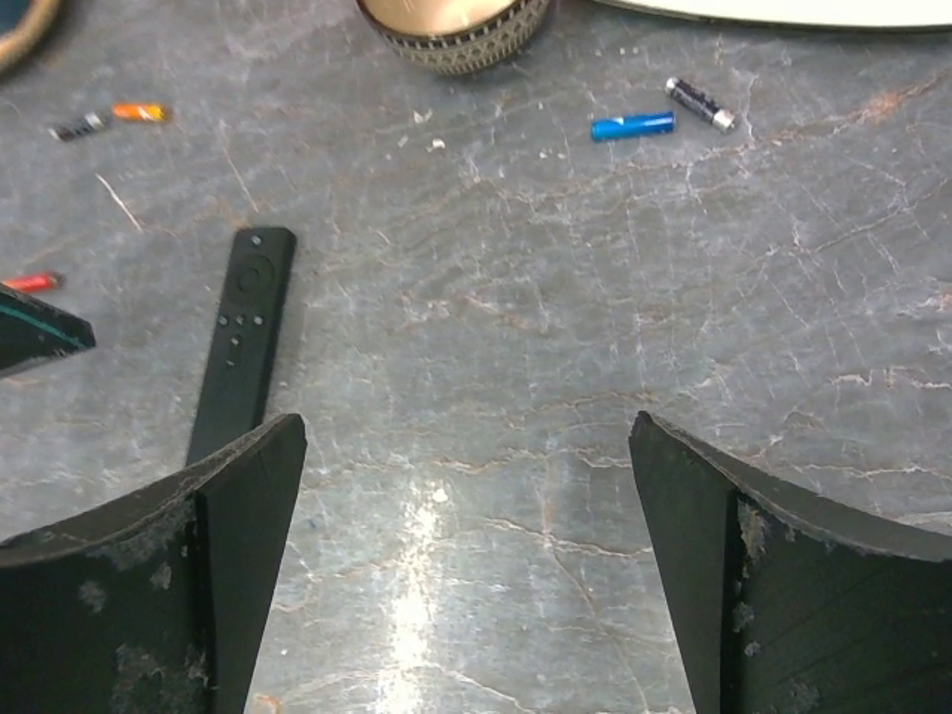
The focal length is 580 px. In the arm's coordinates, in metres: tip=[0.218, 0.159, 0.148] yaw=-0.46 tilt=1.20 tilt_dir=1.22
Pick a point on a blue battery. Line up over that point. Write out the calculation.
Blue battery: at (622, 127)
Going straight down, the gripper lands at: (544, 478)
Offset right in the picture ≈ 0.051 m
Offset up in the picture ≈ 0.180 m
Picture right, in the arm's axes = (cos(yaw), sin(yaw)) = (cos(-0.46), sin(-0.46)) = (0.896, -0.444)
Picture up, in the arm's axes = (-sin(yaw), cos(yaw)) = (0.444, 0.896)
Move = offset right * picture right + offset up * picture up = 0.051 * (0.896, -0.444) + 0.180 * (0.444, 0.896) = (0.126, 0.139) m
Goal = tip + move = (0.218, 0.159) + (0.126, 0.139) = (0.344, 0.298) m
Length of the move = sqrt(0.126^2 + 0.139^2) = 0.188 m
Lined up before moving (within 0.02 m)? 0.188 >= 0.02, so no
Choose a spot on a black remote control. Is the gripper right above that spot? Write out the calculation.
Black remote control: at (232, 397)
Going straight down, the gripper lands at: (544, 478)
Offset right in the picture ≈ -0.168 m
Offset up in the picture ≈ 0.048 m
Picture right, in the arm's axes = (cos(yaw), sin(yaw)) = (cos(-0.46), sin(-0.46)) = (0.896, -0.444)
Picture up, in the arm's axes = (-sin(yaw), cos(yaw)) = (0.444, 0.896)
Move = offset right * picture right + offset up * picture up = -0.168 * (0.896, -0.444) + 0.048 * (0.444, 0.896) = (-0.129, 0.118) m
Goal = tip + move = (0.218, 0.159) + (-0.129, 0.118) = (0.089, 0.277) m
Length of the move = sqrt((-0.129)^2 + 0.118^2) = 0.175 m
Lined up (within 0.02 m)? 0.175 >= 0.02, so no
